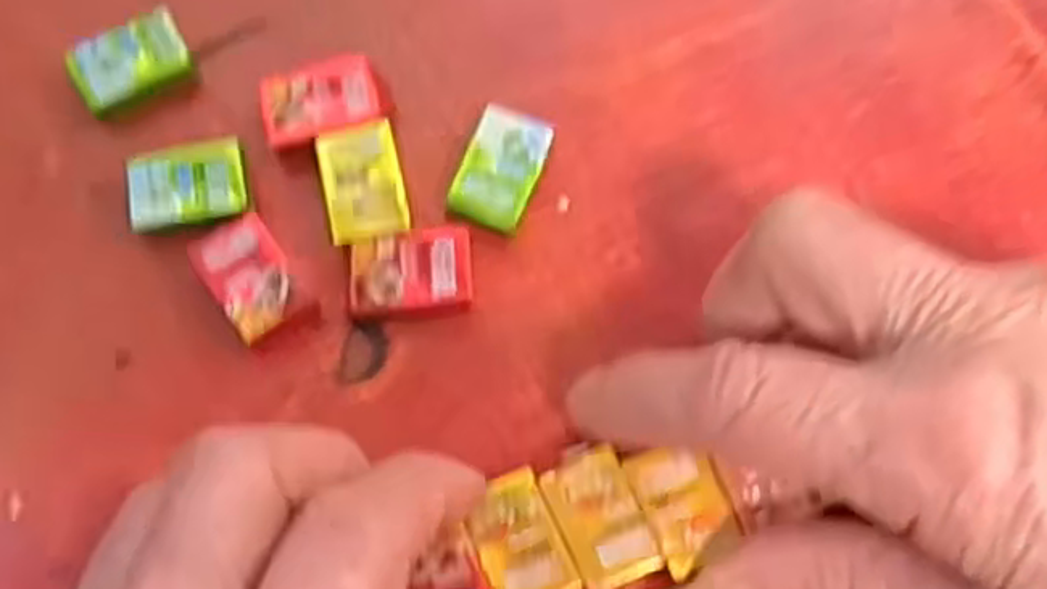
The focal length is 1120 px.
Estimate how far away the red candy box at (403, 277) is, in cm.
24.1
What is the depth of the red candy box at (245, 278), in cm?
24.1
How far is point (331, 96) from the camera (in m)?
0.248
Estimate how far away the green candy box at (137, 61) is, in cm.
25.7
